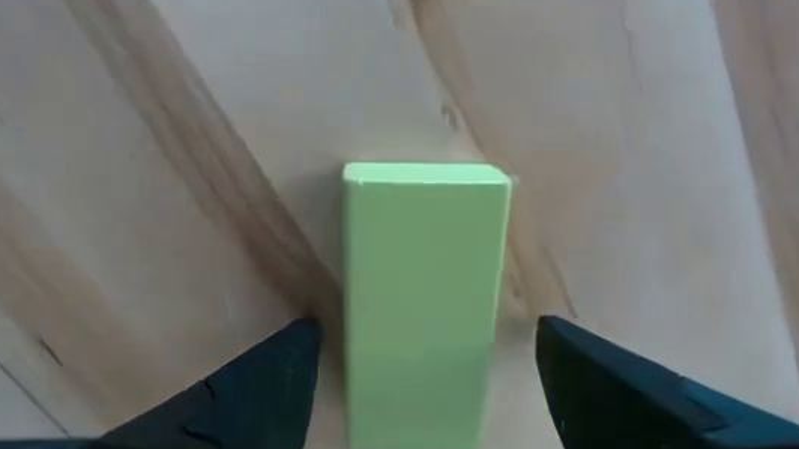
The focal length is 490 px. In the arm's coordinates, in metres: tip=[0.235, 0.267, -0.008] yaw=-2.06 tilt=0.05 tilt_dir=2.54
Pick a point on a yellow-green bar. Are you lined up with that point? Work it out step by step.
Yellow-green bar: pixel (424, 307)
Going straight down, the gripper lands at: (432, 335)
Error right in the picture ≈ -0.003 m
Error up in the picture ≈ 0.014 m
Picture right, in the arm's axes = (cos(yaw), sin(yaw)) = (cos(-2.06), sin(-2.06)) = (-0.470, -0.883)
Picture up, in the arm's axes = (-sin(yaw), cos(yaw)) = (0.883, -0.470)
Move = error right * picture right + error up * picture up = -0.003 * (-0.470, -0.883) + 0.014 * (0.883, -0.470) = (0.014, -0.004) m
New position = tip + move = (0.235, 0.267) + (0.014, -0.004) = (0.249, 0.263) m
Length of the move = sqrt(0.014^2 + (-0.004)^2) = 0.015 m
Lined up (within 0.02 m)? 0.015 < 0.02, so yes
